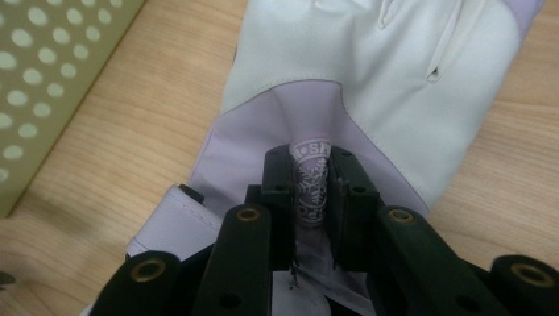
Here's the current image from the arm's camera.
Question: Measure the straight-line distance from the printed label seen at (310, 173) to pixel (57, 269).
(a) 0.174 m
(b) 0.114 m
Answer: (a) 0.174 m

Question: Measure the straight-line distance from pixel (63, 235) to pixel (430, 80).
(a) 0.139 m
(b) 0.219 m
Answer: (b) 0.219 m

Question: Measure the straight-line distance from pixel (186, 91) to pixel (44, 200).
(a) 0.116 m
(b) 0.655 m
(c) 0.368 m
(d) 0.207 m
Answer: (a) 0.116 m

Question: Measure the straight-line distance from pixel (419, 65) to pixel (37, 79).
(a) 0.208 m
(b) 0.347 m
(c) 0.966 m
(d) 0.579 m
Answer: (a) 0.208 m

Question: Less than 0.12 m between the lens and pixel (37, 79)?
(a) No
(b) Yes
Answer: (a) No

